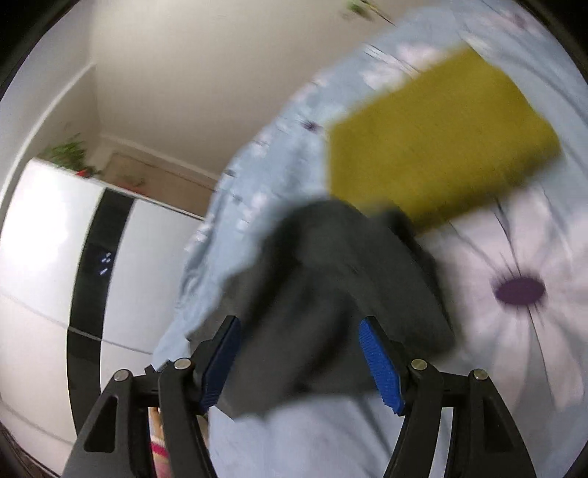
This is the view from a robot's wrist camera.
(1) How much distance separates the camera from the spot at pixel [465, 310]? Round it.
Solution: Approx. 14 centimetres.
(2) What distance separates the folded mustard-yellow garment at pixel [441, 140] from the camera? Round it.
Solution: Approx. 16 centimetres.
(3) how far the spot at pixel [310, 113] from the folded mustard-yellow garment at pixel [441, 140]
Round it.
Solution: Approx. 41 centimetres.
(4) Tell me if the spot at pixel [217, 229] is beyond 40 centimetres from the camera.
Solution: Yep.
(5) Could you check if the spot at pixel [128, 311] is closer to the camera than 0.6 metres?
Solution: Nope.
